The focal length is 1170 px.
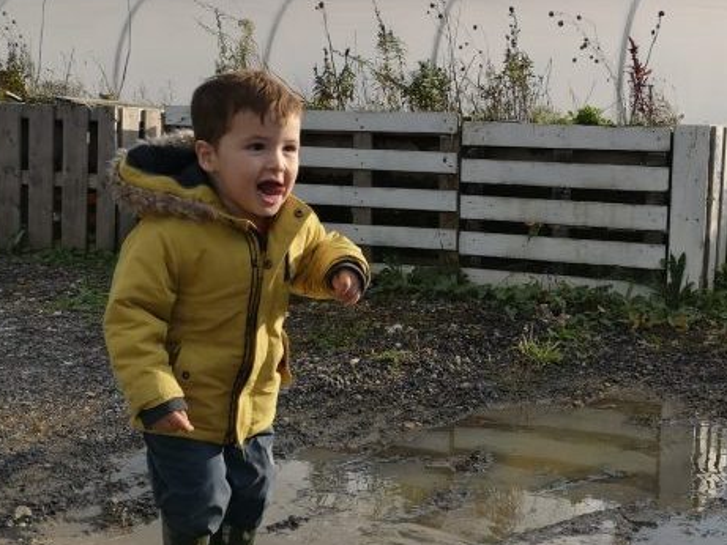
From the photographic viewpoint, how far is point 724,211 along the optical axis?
25.2 ft

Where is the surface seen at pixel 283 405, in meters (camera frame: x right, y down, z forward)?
(-0.37, 0.62, 5.54)

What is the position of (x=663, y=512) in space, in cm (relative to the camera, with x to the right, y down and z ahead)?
(107, 86, 413)

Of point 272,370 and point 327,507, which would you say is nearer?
point 272,370

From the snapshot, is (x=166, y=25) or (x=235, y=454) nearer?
(x=235, y=454)

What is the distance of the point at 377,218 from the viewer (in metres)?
8.33

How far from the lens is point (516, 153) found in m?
7.90

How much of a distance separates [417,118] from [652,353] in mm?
2531

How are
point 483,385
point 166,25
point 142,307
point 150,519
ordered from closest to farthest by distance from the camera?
point 142,307 → point 150,519 → point 483,385 → point 166,25

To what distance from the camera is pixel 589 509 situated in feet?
13.7

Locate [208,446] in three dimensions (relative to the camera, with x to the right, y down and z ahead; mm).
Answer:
(-403, 458, 3137)

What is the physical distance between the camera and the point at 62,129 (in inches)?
387

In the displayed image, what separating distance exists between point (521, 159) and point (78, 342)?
3102 millimetres

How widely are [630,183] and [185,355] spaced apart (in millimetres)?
4947

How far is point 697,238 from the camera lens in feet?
24.1

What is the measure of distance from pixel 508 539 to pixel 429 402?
1.77m

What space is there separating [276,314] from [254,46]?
945cm

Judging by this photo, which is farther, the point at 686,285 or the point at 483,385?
the point at 686,285

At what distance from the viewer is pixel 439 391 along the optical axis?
5818mm

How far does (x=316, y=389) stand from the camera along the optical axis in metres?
5.80

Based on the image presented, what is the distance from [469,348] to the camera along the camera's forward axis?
6.59 metres

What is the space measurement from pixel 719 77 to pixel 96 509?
8.83 meters

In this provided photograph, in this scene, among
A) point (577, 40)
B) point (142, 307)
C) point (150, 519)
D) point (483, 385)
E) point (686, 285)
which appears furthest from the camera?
point (577, 40)
